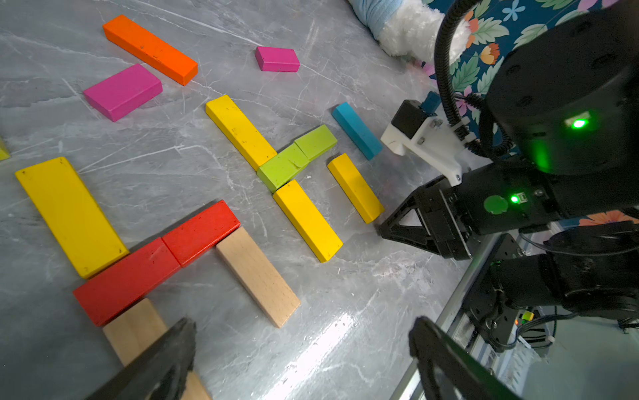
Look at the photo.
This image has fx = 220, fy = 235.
The longest visible dimension of the wide yellow bar @ (x=225, y=113) is 9 cm.
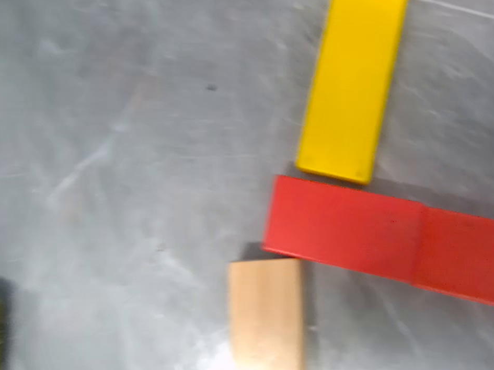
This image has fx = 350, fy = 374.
The longest visible dimension of the red block @ (x=342, y=227) is 6 cm.
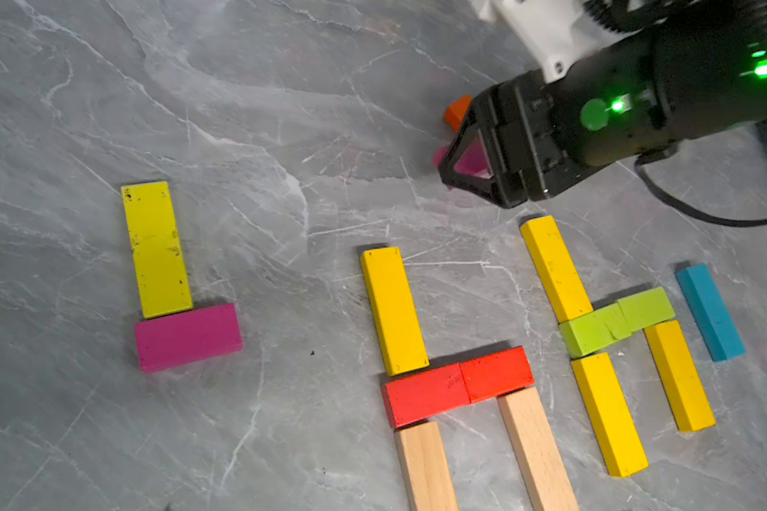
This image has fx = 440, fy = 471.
The longest visible dimension of the yellow bar @ (x=147, y=198) is 9 cm.
